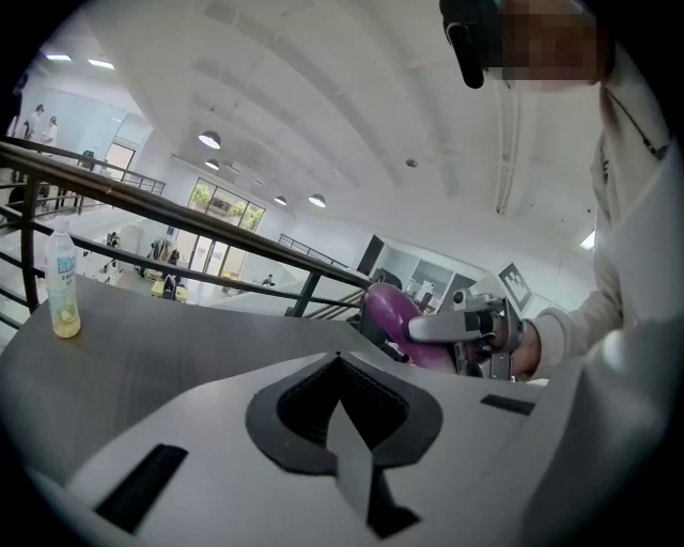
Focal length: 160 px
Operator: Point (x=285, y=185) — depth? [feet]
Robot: About 20.8 feet.
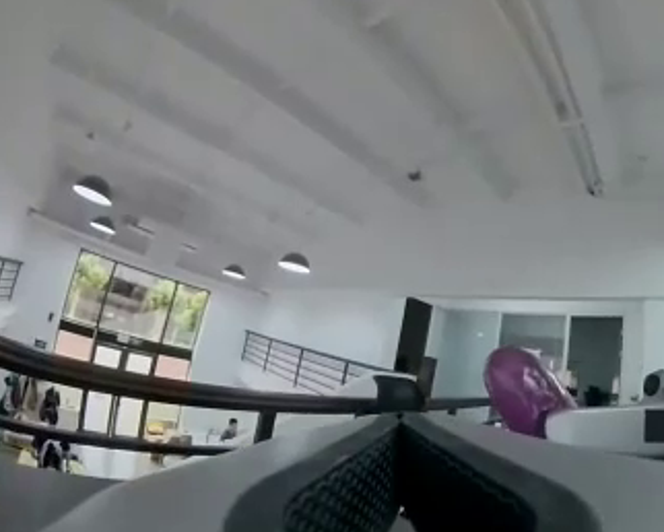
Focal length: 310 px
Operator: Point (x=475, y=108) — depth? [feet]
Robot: About 8.3 feet.
